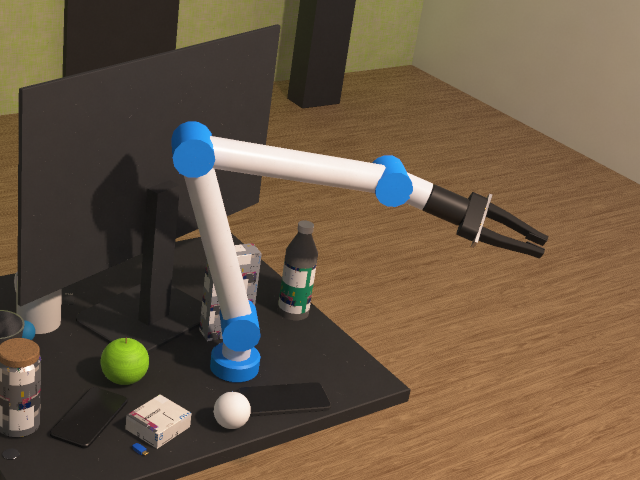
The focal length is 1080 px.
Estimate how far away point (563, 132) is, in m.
4.88
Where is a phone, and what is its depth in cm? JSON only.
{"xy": [286, 398], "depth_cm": 183.5}
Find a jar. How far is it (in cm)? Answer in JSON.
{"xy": [19, 387], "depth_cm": 161.4}
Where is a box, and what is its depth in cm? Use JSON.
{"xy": [158, 421], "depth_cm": 170.0}
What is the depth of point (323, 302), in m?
3.39
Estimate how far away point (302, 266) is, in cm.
201.5
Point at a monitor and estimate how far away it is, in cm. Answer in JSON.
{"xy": [128, 177], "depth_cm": 180.5}
